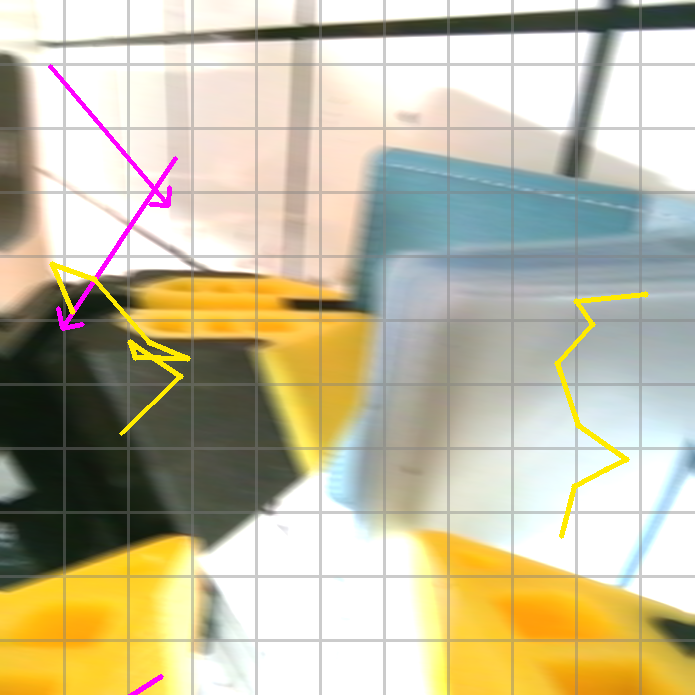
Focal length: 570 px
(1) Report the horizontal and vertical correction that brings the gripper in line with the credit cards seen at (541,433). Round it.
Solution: 4 centimeters right / 2 centimeters up
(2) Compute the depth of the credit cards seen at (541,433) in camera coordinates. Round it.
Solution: About 9 centimeters
